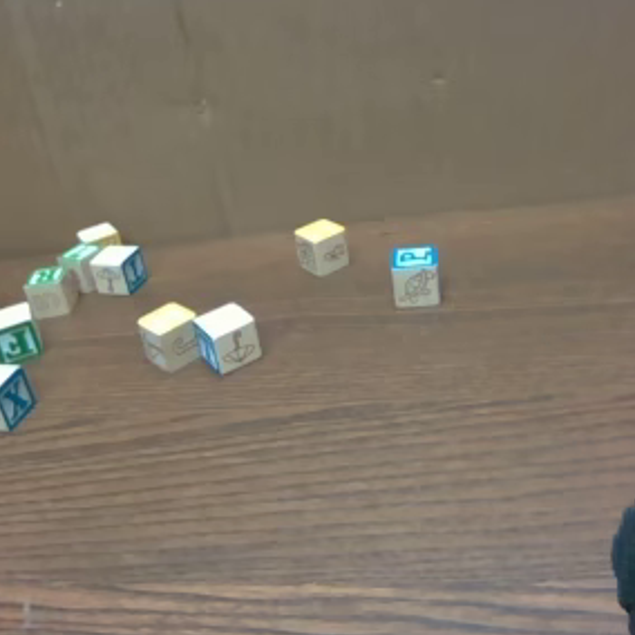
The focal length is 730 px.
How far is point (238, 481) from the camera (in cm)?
36.8
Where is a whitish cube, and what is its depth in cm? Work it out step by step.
Location: (229, 347)
Endpoints: (216, 308), (239, 367)
Span in the image = √((239 - 216)² + (367 - 308)²) = 63 px
Physical span ≈ 3.9 cm
Depth = focal length · physical span / span in the image = 730 · 3.9 / 63 = 45.2 cm
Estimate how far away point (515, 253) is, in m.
0.531
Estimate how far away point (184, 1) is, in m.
0.574
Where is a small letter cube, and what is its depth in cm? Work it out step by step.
Location: (414, 258)
Endpoints: (413, 246), (417, 306)
Span in the image = √((417 - 413)² + (306 - 246)²) = 60 px
Physical span ≈ 4.1 cm
Depth = focal length · physical span / span in the image = 730 · 4.1 / 60 = 49.9 cm
